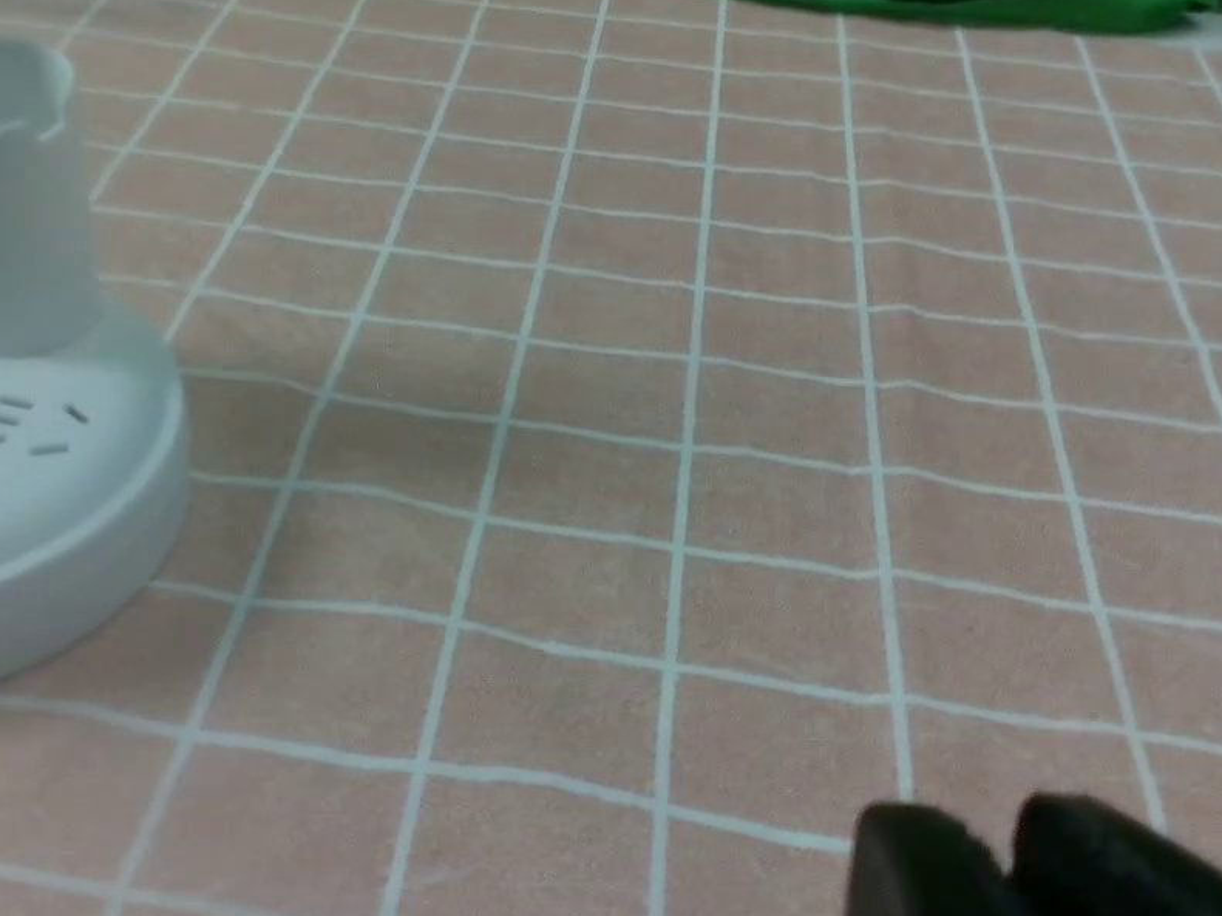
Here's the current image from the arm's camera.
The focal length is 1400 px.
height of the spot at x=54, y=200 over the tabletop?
Roughly 6.8 cm.
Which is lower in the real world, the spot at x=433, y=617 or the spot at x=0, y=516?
The spot at x=433, y=617.
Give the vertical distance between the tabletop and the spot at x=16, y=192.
Roughly 7.2 cm.
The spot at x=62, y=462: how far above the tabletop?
Roughly 3.0 cm.
